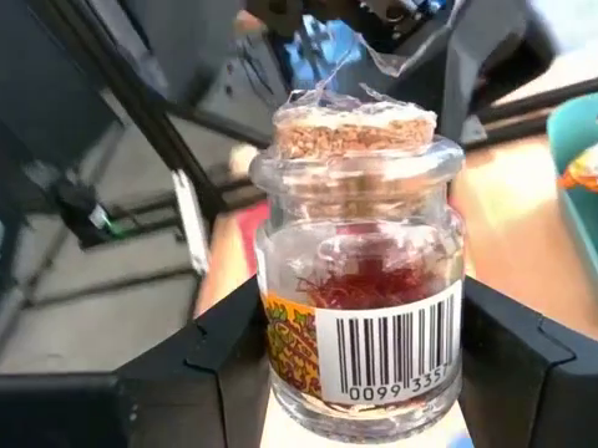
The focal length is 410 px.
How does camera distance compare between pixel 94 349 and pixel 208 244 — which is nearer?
pixel 208 244

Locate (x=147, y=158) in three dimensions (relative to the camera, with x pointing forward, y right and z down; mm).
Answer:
(2778, -1008, -438)

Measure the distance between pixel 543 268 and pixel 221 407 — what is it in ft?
1.537

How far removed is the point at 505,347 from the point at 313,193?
0.043 m

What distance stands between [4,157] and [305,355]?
0.730 meters

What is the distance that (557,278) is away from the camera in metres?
0.420

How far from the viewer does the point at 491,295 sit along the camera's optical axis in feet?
0.276

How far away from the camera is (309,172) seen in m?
0.063

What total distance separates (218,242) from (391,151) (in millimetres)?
613

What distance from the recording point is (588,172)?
383 mm

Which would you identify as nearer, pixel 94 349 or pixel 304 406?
pixel 304 406

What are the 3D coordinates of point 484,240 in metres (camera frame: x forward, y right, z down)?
(0.485, 0.227, 0.021)

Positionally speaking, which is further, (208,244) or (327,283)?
(208,244)

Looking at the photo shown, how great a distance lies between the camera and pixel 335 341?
68mm

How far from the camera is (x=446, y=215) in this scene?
0.071m

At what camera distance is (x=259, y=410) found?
0.273ft

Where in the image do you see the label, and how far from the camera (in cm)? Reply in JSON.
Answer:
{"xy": [300, 355], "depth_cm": 7.3}

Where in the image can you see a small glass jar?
[361,280]

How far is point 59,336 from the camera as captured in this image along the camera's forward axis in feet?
6.264
